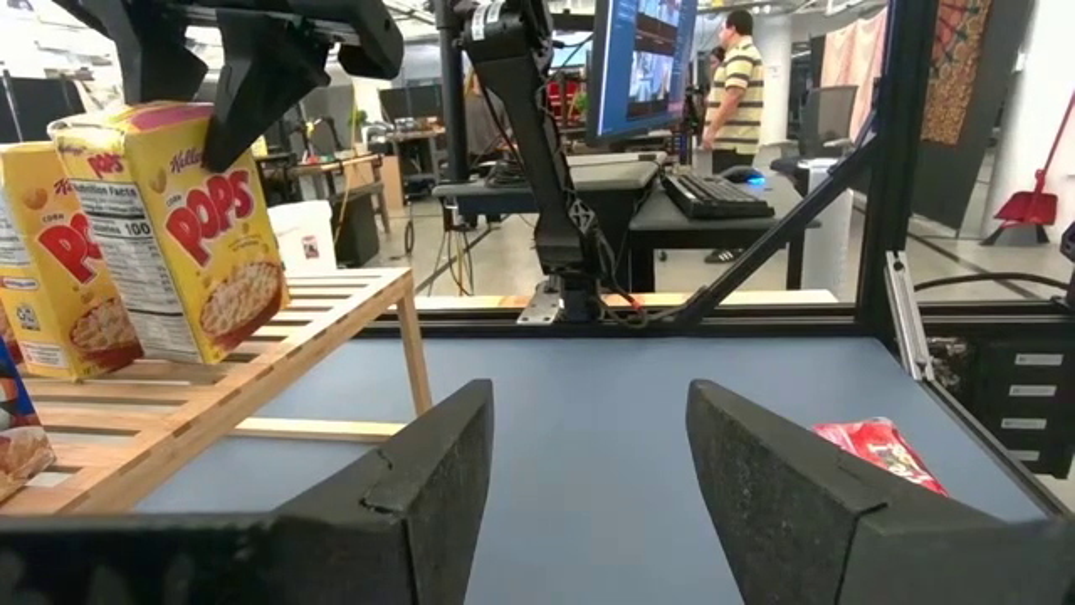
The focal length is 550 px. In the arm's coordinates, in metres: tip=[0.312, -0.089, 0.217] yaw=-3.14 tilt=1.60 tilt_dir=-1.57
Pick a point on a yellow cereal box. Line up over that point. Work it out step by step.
Yellow cereal box: at (177, 215)
Spot straight below the gripper: below the image
Gap right in the image ≈ -0.188 m
Gap up in the image ≈ 0.163 m
Image right, in the arm's axes = (cos(yaw), sin(yaw)) = (cos(-3.14), sin(-3.14)) = (-1.000, -0.002)
Image up, in the arm's axes = (-sin(yaw), cos(yaw)) = (0.002, -1.000)
Move = gap right · image right + gap up · image up = -0.188 · (-1.000, -0.002) + 0.163 · (0.002, -1.000) = (0.188, -0.163) m
Goal = tip + move = (0.312, -0.089) + (0.188, -0.163) = (0.500, -0.252) m
Length of the move = √(0.188² + (-0.163)²) = 0.249 m
Lined up before the move (within 0.02 m)? 0.249 ≥ 0.02, so no
